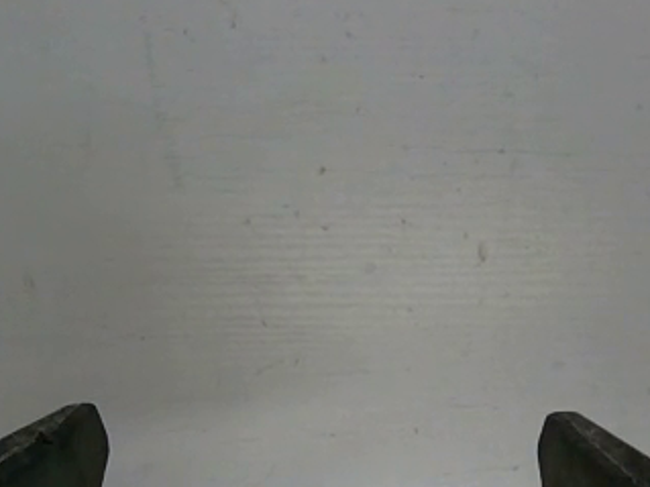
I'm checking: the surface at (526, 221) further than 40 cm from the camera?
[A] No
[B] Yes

A

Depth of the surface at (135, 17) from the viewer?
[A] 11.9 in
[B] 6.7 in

A

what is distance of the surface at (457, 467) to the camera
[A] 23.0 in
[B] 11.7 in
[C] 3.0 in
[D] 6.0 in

B

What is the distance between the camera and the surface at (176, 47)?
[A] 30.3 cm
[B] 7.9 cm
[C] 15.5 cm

A

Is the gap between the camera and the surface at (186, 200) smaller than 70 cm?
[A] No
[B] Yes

B

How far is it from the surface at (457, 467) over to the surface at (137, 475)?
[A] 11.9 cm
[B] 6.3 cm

A

